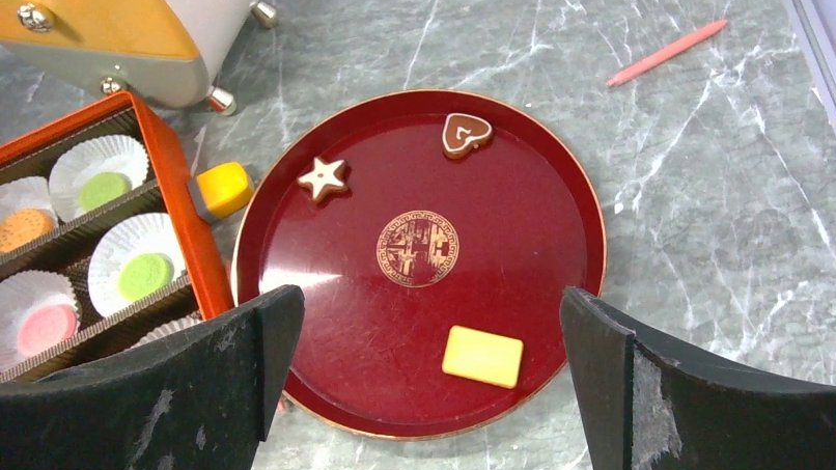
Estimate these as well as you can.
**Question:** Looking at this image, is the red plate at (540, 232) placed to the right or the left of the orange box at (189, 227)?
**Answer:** right

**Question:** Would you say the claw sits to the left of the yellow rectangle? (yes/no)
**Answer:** yes

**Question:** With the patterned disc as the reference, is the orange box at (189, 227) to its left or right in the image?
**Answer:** left

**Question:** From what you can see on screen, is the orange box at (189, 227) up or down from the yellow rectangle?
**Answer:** up

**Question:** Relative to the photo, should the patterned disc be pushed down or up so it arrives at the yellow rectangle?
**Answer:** down

